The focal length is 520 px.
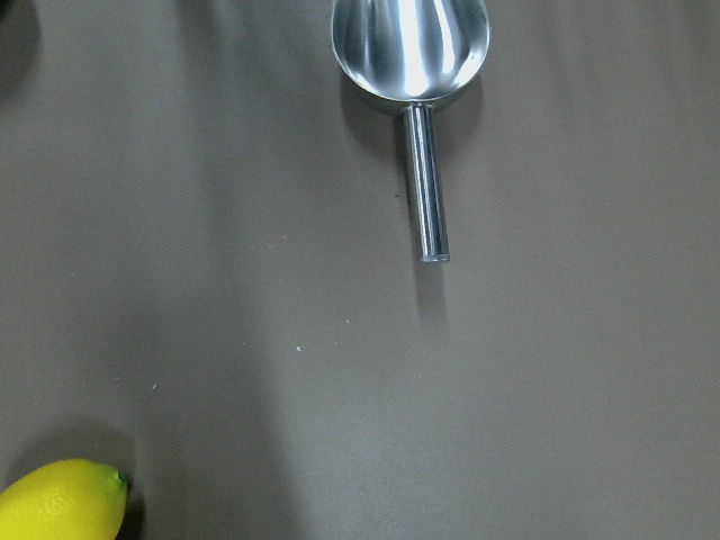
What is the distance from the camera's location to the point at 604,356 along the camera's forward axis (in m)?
0.353

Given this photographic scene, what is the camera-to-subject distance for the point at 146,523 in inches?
13.38

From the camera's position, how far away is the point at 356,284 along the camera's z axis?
347 millimetres

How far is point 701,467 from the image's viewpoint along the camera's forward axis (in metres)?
0.354

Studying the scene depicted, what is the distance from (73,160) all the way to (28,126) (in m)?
0.037

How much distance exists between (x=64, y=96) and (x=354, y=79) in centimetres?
19.5

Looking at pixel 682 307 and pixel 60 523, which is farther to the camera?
pixel 682 307

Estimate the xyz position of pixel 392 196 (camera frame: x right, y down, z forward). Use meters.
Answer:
(0.021, -0.048, 0.349)

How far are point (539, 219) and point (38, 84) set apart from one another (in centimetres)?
34.5

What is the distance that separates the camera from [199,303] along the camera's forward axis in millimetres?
343

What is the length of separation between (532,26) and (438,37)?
78 mm

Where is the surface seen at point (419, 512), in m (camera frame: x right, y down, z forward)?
(0.038, 0.163, 0.346)

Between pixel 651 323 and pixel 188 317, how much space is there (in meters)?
0.312

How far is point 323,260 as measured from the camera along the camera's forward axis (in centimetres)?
34.7

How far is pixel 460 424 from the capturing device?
348 mm

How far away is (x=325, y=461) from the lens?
1.131 ft

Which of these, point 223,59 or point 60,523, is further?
point 223,59

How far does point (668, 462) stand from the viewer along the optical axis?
0.353 m

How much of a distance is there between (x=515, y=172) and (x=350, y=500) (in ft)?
0.806

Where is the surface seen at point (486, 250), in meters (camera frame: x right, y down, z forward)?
(0.084, -0.012, 0.351)
